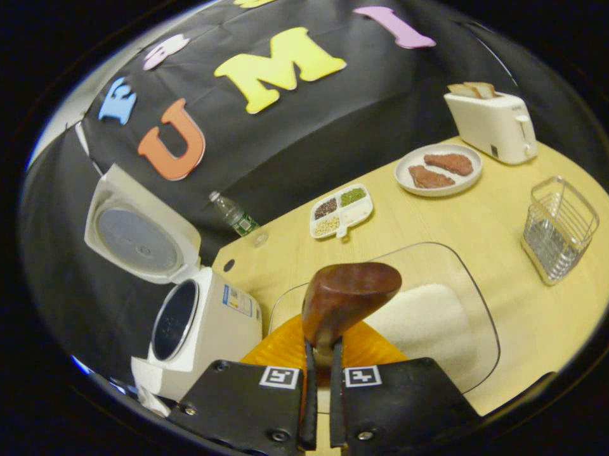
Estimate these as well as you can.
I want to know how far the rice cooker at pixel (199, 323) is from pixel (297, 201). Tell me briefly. Roughly 58.2 cm in a straight line.
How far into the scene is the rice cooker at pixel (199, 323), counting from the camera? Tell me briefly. Around 20.7 cm.
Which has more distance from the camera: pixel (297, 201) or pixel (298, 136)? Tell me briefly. I think pixel (297, 201).
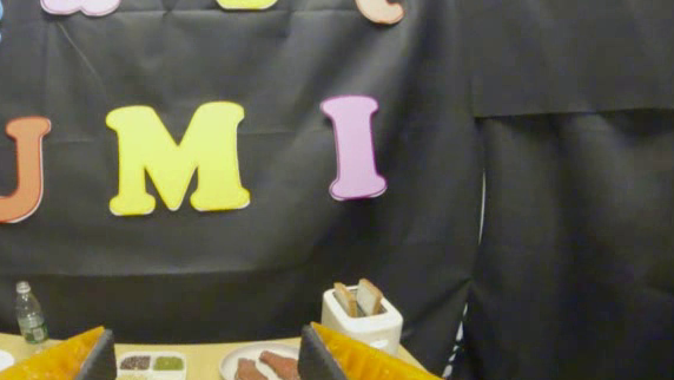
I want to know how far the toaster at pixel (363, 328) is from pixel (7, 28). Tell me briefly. Roughly 124.4 cm in a straight line.
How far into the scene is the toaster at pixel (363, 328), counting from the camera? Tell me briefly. Around 70.6 cm.
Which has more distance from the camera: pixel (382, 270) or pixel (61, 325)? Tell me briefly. I think pixel (382, 270).
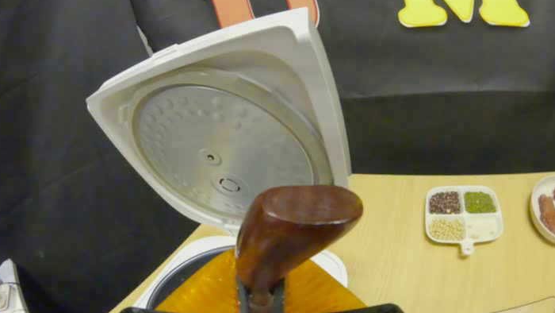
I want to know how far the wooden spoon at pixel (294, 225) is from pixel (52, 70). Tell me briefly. Roughly 90.6 cm in a straight line.
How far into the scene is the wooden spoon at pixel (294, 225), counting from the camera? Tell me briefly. Around 6.4 cm.
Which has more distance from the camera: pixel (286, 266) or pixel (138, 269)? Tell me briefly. I think pixel (138, 269).
